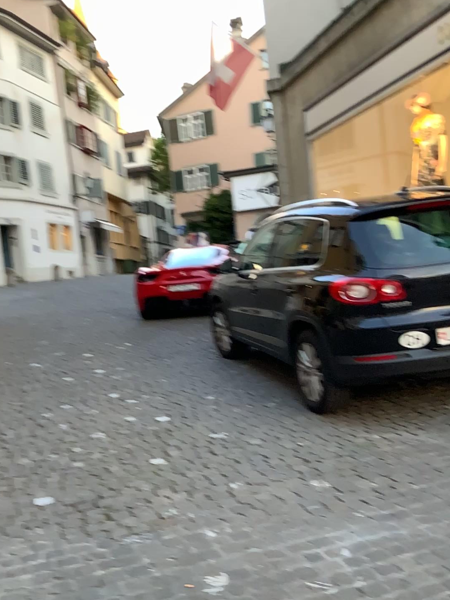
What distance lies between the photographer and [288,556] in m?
2.87

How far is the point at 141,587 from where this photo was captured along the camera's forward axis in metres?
2.62

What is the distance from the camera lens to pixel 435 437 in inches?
174

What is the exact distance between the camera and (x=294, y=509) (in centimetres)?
339

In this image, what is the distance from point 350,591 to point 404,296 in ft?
8.35

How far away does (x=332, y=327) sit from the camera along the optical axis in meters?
4.84

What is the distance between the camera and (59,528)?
324 cm

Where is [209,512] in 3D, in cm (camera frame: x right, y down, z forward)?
(-8, 110, 340)

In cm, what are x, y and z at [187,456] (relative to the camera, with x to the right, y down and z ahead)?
(-24, 103, 436)

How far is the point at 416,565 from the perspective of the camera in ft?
9.02

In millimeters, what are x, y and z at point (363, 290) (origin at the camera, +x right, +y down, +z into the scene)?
(984, -69, 4790)

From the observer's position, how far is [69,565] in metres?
2.83

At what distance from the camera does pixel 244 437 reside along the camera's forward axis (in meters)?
4.71
